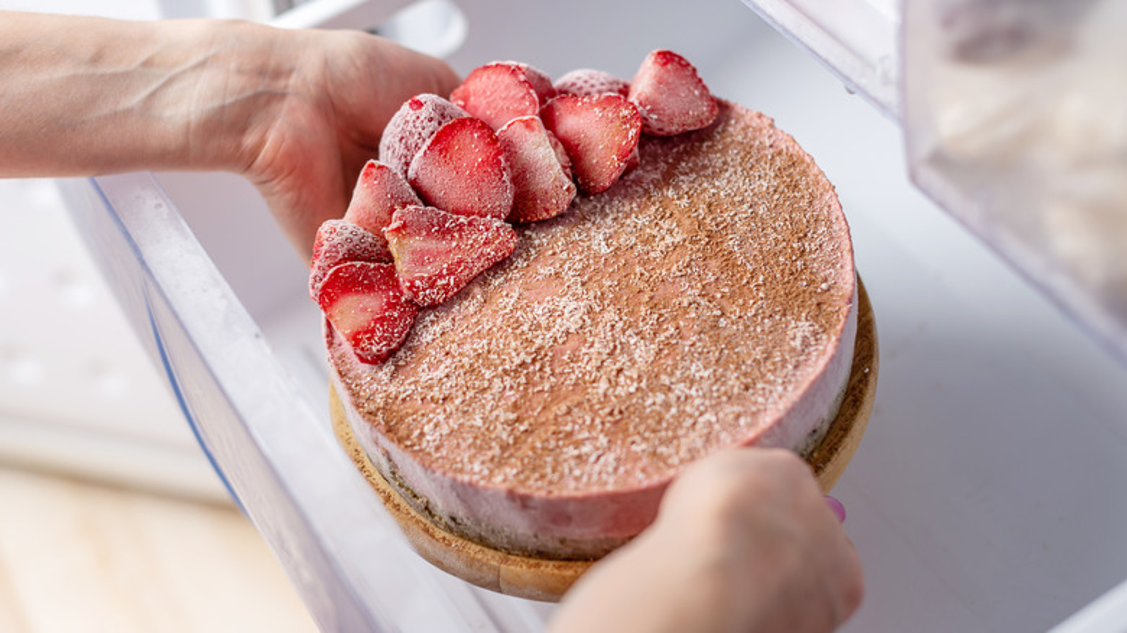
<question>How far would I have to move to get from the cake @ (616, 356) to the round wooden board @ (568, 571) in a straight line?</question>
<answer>Around 71 mm</answer>
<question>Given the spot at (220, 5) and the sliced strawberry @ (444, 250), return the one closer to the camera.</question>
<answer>The sliced strawberry @ (444, 250)</answer>
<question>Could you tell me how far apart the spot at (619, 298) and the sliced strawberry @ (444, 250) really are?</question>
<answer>Around 61 mm</answer>
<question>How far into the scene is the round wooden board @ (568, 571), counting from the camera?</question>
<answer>Around 507 mm</answer>
